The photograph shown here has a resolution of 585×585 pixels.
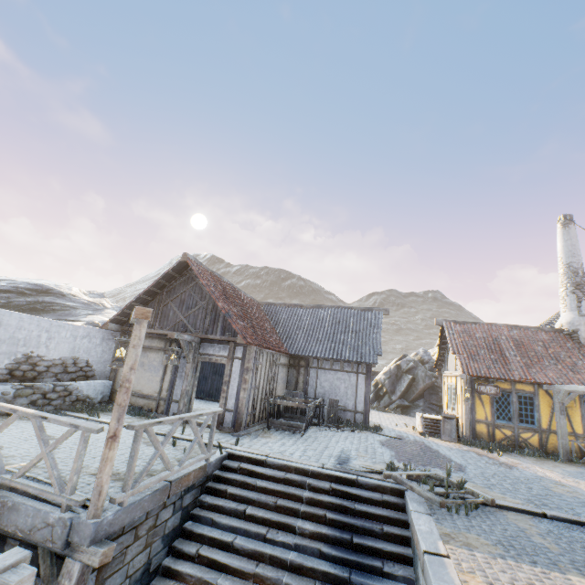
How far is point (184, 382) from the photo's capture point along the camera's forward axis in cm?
1041

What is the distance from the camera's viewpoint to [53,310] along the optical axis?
834 inches

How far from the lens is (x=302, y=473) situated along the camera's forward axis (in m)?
7.11

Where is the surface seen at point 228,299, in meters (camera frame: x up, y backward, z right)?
(-0.28, -11.88, -2.58)

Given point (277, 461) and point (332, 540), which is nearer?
point (332, 540)

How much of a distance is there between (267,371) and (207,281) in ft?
14.4

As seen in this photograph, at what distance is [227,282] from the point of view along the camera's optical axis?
46.1ft

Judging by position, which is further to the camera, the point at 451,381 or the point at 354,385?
the point at 451,381

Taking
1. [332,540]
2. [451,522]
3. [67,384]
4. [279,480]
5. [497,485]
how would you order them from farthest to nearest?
[67,384] > [497,485] > [279,480] > [332,540] > [451,522]

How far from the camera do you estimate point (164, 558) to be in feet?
18.1

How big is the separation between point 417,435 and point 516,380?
16.1 ft

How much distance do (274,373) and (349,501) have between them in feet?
22.5

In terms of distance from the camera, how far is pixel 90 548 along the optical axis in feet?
12.8

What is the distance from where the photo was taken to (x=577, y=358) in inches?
527

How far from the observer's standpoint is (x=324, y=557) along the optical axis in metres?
5.51

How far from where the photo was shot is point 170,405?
10609mm

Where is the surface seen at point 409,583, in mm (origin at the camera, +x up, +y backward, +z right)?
(-5082, -5105, 2050)

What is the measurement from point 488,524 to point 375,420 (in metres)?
11.3

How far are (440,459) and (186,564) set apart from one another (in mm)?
7984

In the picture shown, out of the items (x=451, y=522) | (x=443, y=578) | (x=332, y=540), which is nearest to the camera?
(x=443, y=578)

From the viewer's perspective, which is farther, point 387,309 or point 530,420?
point 387,309

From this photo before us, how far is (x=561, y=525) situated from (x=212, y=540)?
6908 mm

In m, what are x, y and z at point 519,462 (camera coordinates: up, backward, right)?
(-6.09, -10.45, 8.11)
